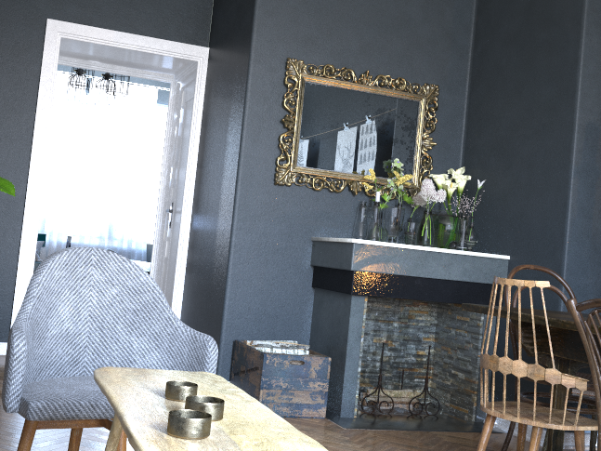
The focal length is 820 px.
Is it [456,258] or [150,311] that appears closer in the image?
[150,311]

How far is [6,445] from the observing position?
3.21 metres

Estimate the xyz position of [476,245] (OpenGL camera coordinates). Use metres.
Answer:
(1.09, -0.13, -5.12)

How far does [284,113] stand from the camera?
496 centimetres

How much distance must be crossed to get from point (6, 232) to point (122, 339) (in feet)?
10.3

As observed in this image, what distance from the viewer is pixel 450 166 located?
17.6 feet

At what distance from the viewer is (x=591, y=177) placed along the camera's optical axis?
14.4ft

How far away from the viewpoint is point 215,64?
18.7ft

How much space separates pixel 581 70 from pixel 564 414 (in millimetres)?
2220

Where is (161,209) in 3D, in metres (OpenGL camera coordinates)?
(-1.15, 0.13, -6.76)

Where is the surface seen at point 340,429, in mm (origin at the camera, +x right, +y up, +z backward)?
(201, -1029, -4199)

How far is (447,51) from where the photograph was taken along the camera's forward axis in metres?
5.35

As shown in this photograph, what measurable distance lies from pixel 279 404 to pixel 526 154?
198cm

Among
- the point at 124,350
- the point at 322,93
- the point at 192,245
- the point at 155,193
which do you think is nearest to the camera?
the point at 124,350

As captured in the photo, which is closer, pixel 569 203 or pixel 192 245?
pixel 569 203

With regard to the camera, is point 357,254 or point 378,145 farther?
point 378,145

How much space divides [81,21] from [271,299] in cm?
239

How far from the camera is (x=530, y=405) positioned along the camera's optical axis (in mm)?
3156

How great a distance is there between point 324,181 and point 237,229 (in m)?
0.62

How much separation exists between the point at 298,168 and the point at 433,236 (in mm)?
903

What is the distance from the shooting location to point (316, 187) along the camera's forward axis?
197 inches

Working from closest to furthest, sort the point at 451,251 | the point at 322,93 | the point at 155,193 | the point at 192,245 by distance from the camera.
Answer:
1. the point at 451,251
2. the point at 322,93
3. the point at 192,245
4. the point at 155,193

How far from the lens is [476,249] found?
512cm
